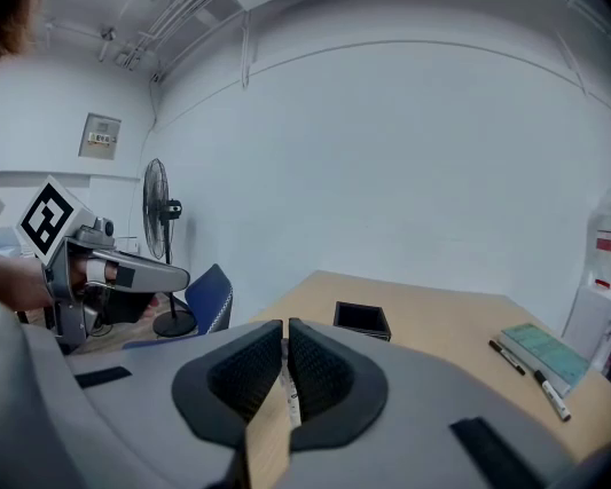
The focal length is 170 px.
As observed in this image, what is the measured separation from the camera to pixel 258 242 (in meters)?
1.048

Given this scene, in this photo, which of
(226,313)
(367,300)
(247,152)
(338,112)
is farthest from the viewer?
(247,152)

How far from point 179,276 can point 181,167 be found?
66.26 inches

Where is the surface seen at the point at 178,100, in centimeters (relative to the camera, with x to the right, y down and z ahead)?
(-137.8, -159.9, 124.6)

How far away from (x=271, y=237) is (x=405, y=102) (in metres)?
1.023

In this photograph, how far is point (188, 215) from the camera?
1.299m

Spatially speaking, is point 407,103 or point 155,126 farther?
point 155,126

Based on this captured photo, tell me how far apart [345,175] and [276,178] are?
1.281ft

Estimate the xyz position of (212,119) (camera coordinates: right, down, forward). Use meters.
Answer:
(-0.733, -1.009, 1.077)

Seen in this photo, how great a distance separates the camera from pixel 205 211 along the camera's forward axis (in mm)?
1204

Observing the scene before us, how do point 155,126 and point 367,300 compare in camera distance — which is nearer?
point 367,300

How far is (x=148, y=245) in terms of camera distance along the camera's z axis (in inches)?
40.17

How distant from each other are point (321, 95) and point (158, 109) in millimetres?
2315

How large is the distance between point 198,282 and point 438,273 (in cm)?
107.6

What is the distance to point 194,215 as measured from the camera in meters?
1.265

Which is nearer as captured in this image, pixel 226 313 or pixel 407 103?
pixel 226 313

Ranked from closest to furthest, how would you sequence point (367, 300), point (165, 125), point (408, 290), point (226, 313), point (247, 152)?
1. point (226, 313)
2. point (367, 300)
3. point (408, 290)
4. point (247, 152)
5. point (165, 125)

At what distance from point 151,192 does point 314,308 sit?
49.84 inches

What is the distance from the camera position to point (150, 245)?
992mm

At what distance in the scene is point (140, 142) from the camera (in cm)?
137.5

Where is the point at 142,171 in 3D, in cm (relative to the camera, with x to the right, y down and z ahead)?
(-200.3, -89.4, 149.9)

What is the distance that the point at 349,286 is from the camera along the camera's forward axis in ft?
2.350

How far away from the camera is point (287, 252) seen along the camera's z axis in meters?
0.984
